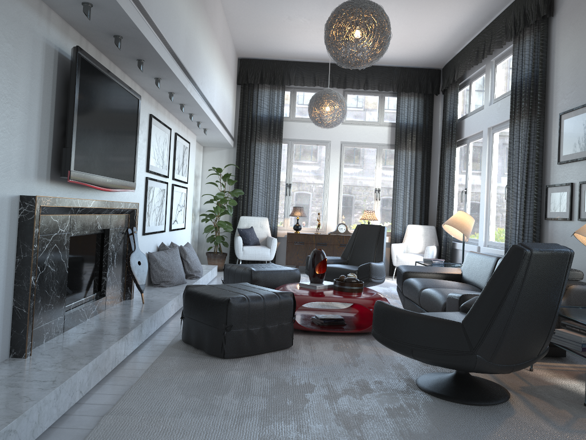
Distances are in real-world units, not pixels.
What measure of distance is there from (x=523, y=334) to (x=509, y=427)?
16.2 inches

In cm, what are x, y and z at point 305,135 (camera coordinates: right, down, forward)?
(20, -102, 808)

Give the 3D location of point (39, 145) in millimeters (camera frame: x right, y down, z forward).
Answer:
(-1284, -275, 2566)

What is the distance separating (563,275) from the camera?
7.76 ft

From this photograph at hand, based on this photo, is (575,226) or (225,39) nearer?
(575,226)

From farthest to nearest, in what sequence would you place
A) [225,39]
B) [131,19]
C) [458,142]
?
[458,142]
[225,39]
[131,19]

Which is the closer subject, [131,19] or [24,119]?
[24,119]

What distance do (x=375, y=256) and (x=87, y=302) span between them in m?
3.25

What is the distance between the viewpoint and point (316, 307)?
4.86m

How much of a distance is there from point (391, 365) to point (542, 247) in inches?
48.0

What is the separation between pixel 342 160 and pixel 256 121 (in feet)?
4.90

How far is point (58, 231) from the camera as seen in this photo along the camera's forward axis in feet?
9.06

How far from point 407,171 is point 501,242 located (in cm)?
238

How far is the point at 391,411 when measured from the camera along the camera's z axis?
234 centimetres

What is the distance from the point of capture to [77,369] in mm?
2270

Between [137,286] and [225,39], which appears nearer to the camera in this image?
[137,286]

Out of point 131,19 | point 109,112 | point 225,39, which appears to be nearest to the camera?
point 131,19

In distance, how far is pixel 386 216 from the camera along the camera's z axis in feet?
26.5

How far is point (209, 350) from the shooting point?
3.09 m

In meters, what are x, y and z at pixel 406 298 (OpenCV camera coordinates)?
(1.06, 0.92, 4.73)

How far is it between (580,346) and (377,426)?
1.26 metres

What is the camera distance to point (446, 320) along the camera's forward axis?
7.96 feet

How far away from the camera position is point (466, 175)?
23.2ft
